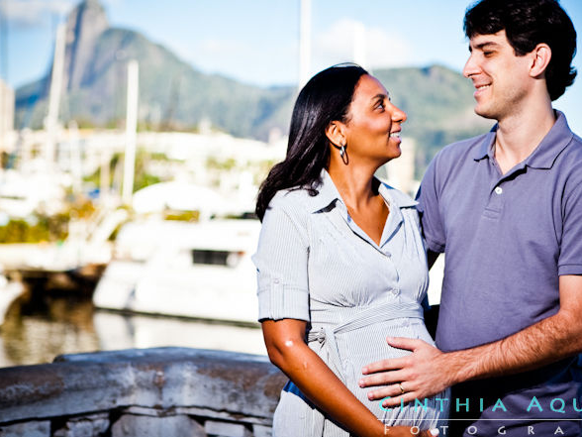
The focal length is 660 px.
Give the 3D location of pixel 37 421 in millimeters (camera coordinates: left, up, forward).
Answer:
(1087, -869, 2883)

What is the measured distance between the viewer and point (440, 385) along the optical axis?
203cm

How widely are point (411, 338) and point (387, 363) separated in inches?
5.8

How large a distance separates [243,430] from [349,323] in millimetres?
1223

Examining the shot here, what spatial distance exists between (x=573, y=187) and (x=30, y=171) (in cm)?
5550

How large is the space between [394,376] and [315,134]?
33.5 inches

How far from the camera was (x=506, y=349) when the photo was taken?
2007 mm

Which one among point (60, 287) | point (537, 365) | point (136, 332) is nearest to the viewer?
point (537, 365)

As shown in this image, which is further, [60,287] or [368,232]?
[60,287]

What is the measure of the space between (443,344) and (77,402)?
165 cm

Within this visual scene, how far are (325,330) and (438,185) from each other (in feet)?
2.55

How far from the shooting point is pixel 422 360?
2027 mm

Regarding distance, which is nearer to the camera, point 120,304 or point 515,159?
point 515,159

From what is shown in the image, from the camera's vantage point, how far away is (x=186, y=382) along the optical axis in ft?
10.4

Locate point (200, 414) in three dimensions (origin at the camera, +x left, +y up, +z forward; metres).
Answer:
(0.43, -0.92, 3.15)

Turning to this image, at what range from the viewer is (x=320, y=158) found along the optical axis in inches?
91.5

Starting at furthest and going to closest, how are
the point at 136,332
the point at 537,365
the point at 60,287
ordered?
the point at 60,287 → the point at 136,332 → the point at 537,365

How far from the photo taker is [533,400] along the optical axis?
211 cm

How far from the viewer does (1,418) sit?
9.17 feet

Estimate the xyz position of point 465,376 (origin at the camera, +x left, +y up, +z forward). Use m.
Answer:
(-0.54, -0.48, 2.03)

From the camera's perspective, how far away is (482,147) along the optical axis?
7.84ft

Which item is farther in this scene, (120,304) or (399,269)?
(120,304)

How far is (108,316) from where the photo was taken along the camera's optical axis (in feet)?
78.6
